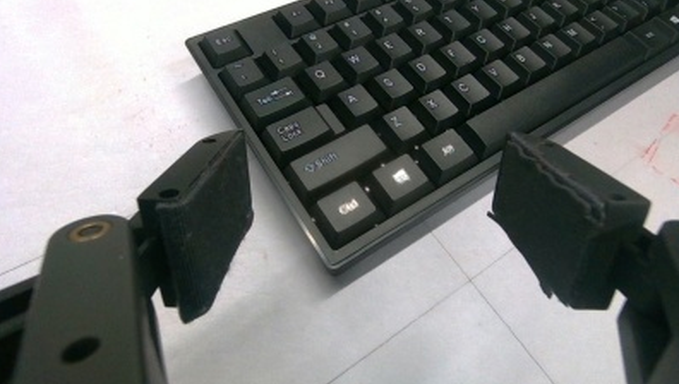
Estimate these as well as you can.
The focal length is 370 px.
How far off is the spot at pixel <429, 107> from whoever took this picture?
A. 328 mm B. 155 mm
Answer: B
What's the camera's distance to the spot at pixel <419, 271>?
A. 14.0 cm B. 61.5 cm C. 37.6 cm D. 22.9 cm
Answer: A
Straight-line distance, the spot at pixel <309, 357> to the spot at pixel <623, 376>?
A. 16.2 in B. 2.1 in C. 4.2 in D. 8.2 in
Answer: C
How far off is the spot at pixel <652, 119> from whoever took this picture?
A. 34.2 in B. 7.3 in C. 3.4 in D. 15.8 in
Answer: B
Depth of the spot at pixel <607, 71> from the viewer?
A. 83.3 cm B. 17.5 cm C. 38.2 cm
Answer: B
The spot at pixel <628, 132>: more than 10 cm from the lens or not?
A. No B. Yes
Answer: B
